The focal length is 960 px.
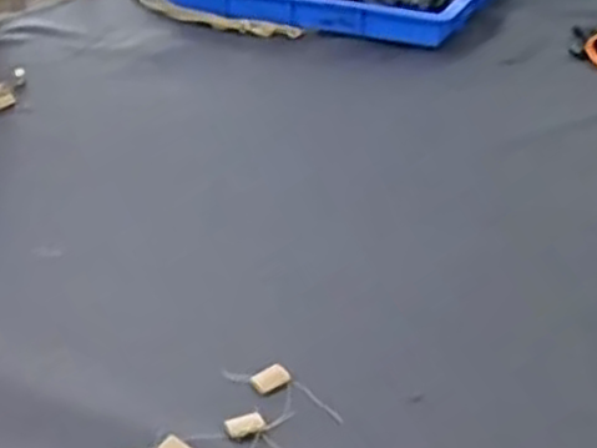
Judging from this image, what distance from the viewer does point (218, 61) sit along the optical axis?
932mm

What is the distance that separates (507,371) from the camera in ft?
1.79

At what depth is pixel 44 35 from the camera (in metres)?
1.03

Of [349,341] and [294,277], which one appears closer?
[349,341]

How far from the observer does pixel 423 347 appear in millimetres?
567

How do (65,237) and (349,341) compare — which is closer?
(349,341)

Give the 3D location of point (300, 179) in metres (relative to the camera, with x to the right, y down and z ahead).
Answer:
(0.001, -0.033, 0.720)

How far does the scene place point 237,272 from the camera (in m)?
0.65

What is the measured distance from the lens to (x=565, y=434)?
1.687ft

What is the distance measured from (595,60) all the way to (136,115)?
1.432 ft

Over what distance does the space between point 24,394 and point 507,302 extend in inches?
11.71

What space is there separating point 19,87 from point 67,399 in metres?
0.47

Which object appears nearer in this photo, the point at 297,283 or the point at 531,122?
the point at 297,283

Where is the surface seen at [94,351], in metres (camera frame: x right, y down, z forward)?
(-0.124, 0.077, 0.570)

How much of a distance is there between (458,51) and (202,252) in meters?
0.42

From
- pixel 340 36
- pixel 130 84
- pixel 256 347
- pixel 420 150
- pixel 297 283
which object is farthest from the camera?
pixel 340 36

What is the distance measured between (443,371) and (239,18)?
0.57 meters

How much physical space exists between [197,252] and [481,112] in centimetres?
27.9

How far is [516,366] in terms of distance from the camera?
0.55m

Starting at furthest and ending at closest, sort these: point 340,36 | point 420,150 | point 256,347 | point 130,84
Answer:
point 340,36, point 130,84, point 420,150, point 256,347

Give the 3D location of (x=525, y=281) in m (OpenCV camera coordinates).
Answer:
(0.142, 0.036, 0.620)

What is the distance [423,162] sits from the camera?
71.4 centimetres

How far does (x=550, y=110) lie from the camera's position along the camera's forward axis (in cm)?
81.0
